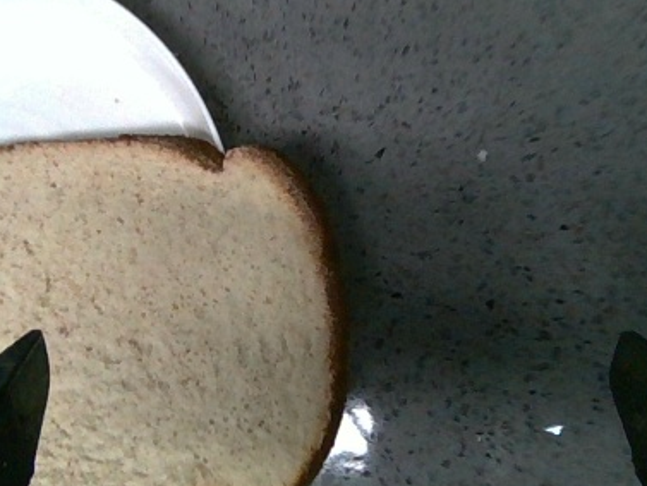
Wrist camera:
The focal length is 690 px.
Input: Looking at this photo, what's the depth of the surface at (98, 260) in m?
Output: 0.185 m.
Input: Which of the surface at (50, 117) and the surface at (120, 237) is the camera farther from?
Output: The surface at (50, 117).
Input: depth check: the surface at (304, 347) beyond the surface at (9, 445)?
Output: Yes.
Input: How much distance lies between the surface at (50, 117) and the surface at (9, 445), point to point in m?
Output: 0.151 m.
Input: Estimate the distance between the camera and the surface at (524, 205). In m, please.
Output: 0.198 m.
